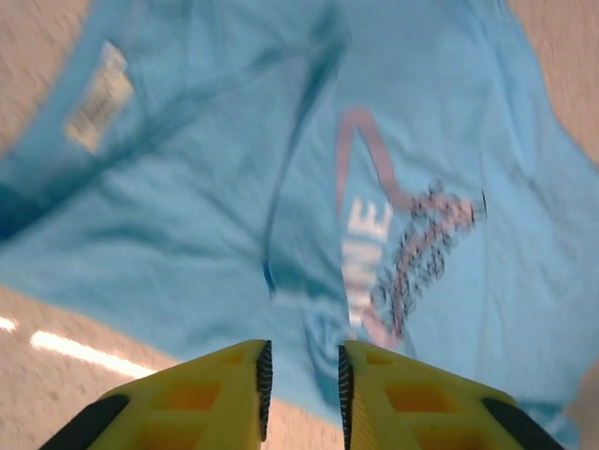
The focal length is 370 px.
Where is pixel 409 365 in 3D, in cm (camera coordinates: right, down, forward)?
(2.3, 2.9, 7.4)

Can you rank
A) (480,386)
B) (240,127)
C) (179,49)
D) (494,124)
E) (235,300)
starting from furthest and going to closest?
1. (494,124)
2. (235,300)
3. (240,127)
4. (179,49)
5. (480,386)

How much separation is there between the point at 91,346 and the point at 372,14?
26.4cm

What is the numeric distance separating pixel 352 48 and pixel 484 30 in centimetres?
11.4

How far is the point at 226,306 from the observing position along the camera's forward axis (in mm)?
236

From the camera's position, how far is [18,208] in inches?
7.07

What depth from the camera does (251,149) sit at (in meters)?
0.220

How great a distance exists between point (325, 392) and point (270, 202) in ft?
0.517

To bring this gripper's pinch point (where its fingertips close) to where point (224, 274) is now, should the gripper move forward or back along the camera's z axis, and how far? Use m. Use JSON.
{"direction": "forward", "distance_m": 0.138}

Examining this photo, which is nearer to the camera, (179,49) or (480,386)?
(480,386)

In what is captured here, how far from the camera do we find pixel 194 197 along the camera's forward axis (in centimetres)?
21.3

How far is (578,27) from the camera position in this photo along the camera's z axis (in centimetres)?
30.2

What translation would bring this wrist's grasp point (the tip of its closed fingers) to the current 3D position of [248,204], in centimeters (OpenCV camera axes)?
(-3.3, -4.6, 13.3)

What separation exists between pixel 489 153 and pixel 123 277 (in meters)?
0.285

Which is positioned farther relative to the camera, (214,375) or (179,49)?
(179,49)

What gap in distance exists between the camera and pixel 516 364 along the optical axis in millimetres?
376

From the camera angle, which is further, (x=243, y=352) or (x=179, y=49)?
(x=179, y=49)

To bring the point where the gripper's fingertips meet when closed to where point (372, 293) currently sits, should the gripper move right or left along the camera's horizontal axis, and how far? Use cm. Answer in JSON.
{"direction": "right", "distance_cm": 5.5}

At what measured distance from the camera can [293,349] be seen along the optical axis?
0.263 metres

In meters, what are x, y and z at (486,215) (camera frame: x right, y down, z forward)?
(0.159, -0.008, 0.309)

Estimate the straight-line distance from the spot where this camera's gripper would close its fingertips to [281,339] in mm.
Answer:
172

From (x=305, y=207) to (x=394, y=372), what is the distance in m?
0.176

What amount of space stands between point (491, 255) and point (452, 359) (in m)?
0.102

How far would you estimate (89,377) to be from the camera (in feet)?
0.695

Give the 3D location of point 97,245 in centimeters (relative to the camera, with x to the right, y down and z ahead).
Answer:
(-11.1, 1.1, 19.9)

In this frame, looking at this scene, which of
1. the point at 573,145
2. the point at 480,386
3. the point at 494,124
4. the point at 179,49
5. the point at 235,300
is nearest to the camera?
the point at 480,386

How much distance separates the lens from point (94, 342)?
0.685 feet
